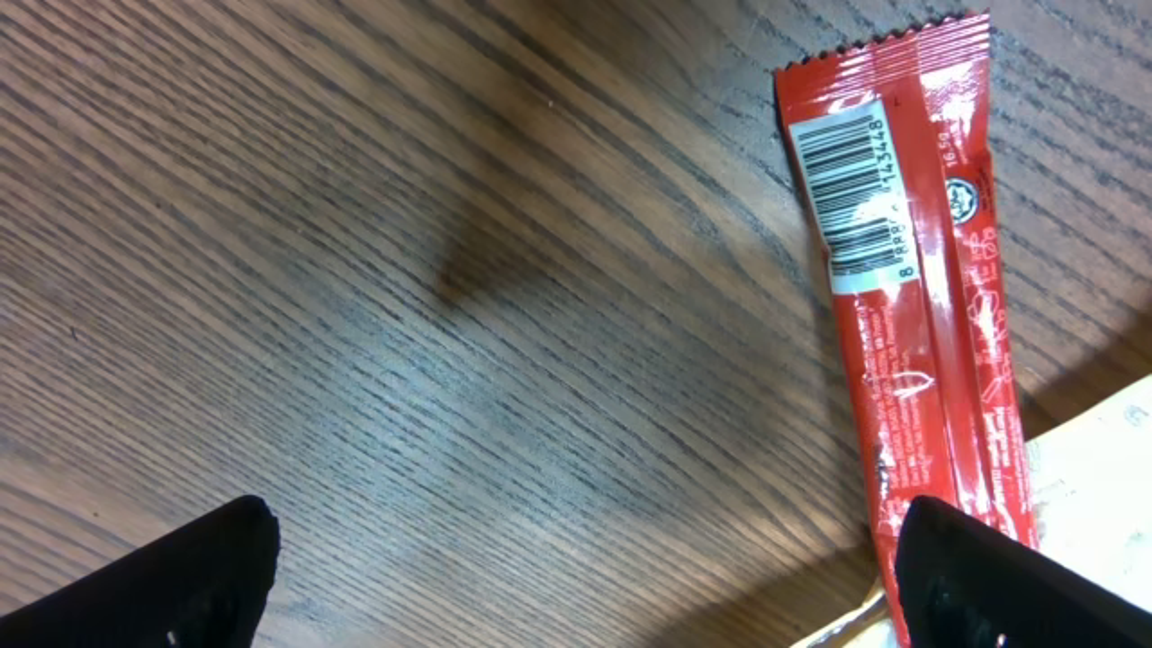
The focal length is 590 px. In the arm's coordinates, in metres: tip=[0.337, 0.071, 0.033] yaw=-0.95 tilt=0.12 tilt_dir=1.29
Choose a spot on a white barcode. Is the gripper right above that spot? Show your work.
White barcode: at (854, 180)
Where the gripper would land: (588, 411)
Gap right in the image ≈ 0.047 m
Gap up in the image ≈ 0.054 m
Image right, in the arm's axes = (cos(yaw), sin(yaw)) = (cos(-0.95), sin(-0.95)) = (0.582, -0.813)
Image up, in the arm's axes = (-sin(yaw), cos(yaw)) = (0.813, 0.582)
Move = gap right · image right + gap up · image up = 0.047 · (0.582, -0.813) + 0.054 · (0.813, 0.582) = (0.071, -0.007) m
Target = tip + move = (0.337, 0.071) + (0.071, -0.007) = (0.408, 0.064) m
Distance to move = √(0.071² + (-0.007)²) = 0.071 m
Lined up (within 0.02 m)? 0.071 ≥ 0.02, so no
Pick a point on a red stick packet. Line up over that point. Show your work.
Red stick packet: at (882, 101)
Where the gripper would land: (588, 411)
Gap right in the image ≈ 0.050 m
Gap up in the image ≈ 0.066 m
Image right, in the arm's axes = (cos(yaw), sin(yaw)) = (cos(-0.95), sin(-0.95)) = (0.582, -0.813)
Image up, in the arm's axes = (-sin(yaw), cos(yaw)) = (0.813, 0.582)
Move = gap right · image right + gap up · image up = 0.050 · (0.582, -0.813) + 0.066 · (0.813, 0.582) = (0.083, -0.002) m
Target = tip + move = (0.337, 0.071) + (0.083, -0.002) = (0.420, 0.069) m
Distance to move = √(0.083² + (-0.002)²) = 0.083 m
Already lined up (within 0.02 m)? 0.083 ≥ 0.02, so no
